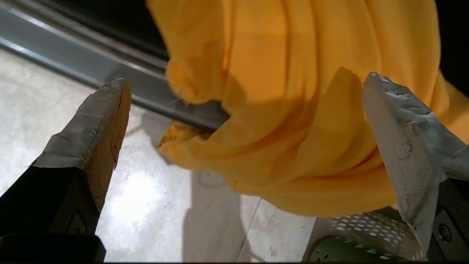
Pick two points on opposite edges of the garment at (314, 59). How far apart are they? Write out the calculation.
Physical span ≈ 14.2 cm
Edge pixels: (167, 77), (440, 44)
Apparent span = √((440 − 167)² + (77 − 44)²) = 275 px
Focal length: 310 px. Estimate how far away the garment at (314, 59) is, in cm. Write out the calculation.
Depth = focal length × physical span ÷ apparent span = 310 × 14.2 ÷ 275 = 16.0 cm
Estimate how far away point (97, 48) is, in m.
0.265
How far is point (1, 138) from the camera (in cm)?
50.6
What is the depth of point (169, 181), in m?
0.564
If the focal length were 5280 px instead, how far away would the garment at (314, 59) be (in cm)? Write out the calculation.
Depth = focal length × physical span ÷ apparent span = 5280 × 14.2 ÷ 275 = 272.6 cm
